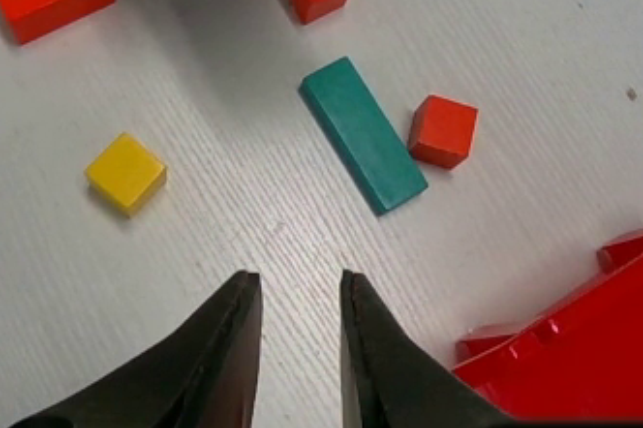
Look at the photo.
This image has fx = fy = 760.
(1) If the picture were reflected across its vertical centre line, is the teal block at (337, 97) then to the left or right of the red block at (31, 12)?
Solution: Left
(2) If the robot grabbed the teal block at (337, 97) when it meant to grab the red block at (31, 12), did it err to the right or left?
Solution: Right
